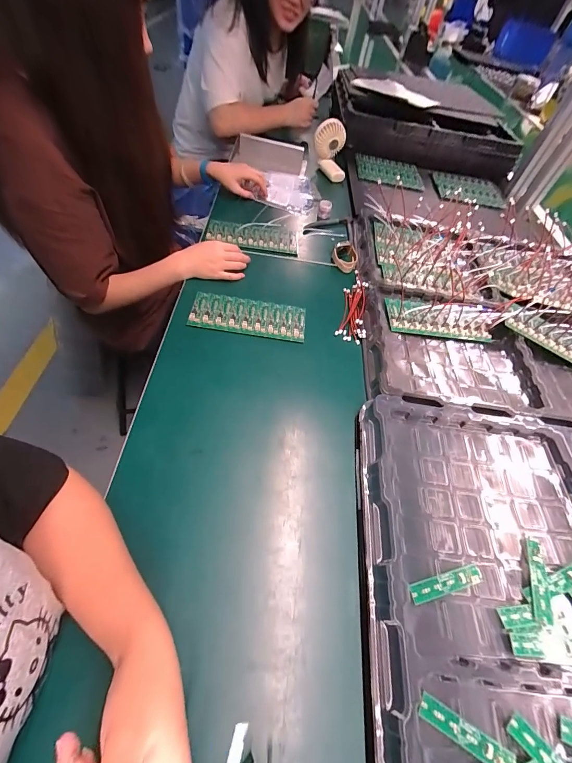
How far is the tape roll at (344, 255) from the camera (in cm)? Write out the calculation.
Edges: (347, 240), (347, 274)
Physical span ≈ 7.0 cm
Span in the image = 274 − 240 = 34 px
Focal length ≈ 320 px
Distance = focal length × physical span ÷ span in the image = 320 × 7.0 ÷ 34 = 65.9 cm
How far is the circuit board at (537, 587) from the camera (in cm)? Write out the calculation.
Edges: (534, 540), (544, 625)
Physical span ≈ 9.3 cm
Span in the image = √((544 − 534)² + (625 − 540)²) = 86 px
Distance = focal length × physical span ÷ span in the image = 320 × 9.3 ÷ 86 = 34.6 cm
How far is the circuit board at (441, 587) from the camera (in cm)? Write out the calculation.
Edges: (410, 596), (480, 572)
Physical span ≈ 7.8 cm
Span in the image = √((480 − 410)² + (596 − 572)²) = 74 px
Distance = focal length × physical span ÷ span in the image = 320 × 7.8 ÷ 74 = 33.7 cm
